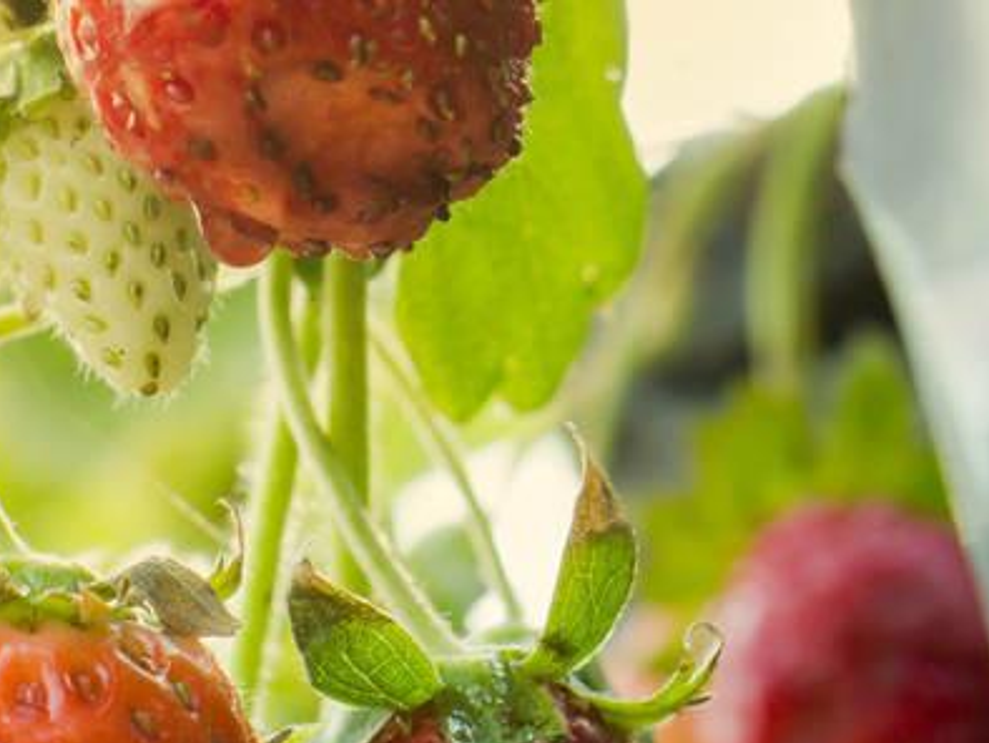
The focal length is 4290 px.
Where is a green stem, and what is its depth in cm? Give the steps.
Location: (330, 460)
Endpoints: (262, 274), (427, 641)
Size in the image = √((427 - 262)² + (641 - 274)²) = 402 px
Actual size ≈ 2.7 cm
Distance from the camera = focal length · actual size / size in the image = 4290 · 2.7 / 402 = 28.8 cm
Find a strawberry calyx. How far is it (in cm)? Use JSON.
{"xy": [8, 598], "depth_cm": 28.9}
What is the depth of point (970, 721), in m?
0.467
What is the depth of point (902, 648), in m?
0.469
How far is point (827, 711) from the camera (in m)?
0.471
